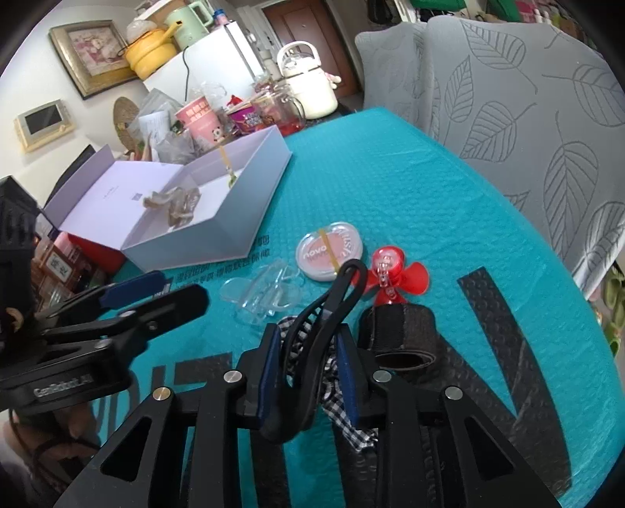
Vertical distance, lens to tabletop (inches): 5.7
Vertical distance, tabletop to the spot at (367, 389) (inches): 2.4
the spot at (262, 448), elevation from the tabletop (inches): 0.0
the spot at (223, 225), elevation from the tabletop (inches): 1.6
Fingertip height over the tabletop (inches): 1.2
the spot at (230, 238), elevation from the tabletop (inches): 1.1
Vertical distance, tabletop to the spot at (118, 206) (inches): 3.9
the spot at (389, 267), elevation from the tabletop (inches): 1.0
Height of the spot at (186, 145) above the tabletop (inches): 3.4
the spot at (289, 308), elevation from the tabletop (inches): 0.0
